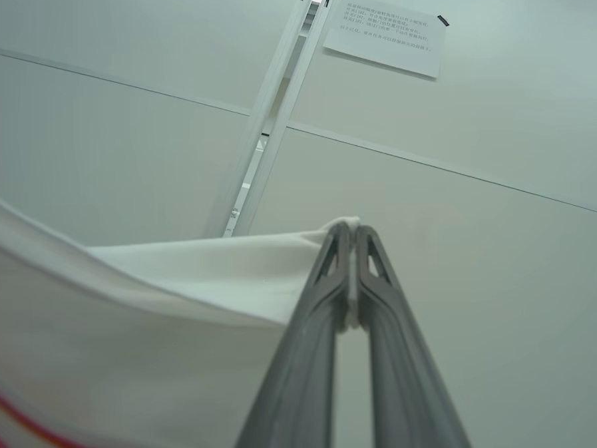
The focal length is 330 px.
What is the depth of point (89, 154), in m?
0.729
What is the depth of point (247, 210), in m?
0.734
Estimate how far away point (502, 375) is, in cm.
68.2
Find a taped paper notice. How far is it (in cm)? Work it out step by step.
Location: (387, 39)
Edges: (330, 19), (442, 49)
Size in pixels = √((442 - 330)² + (49 - 19)²) = 116 px
Real size ≈ 33.3 cm
Distance = focal length × real size / size in pixels = 330 × 33.3 / 116 = 94.7 cm
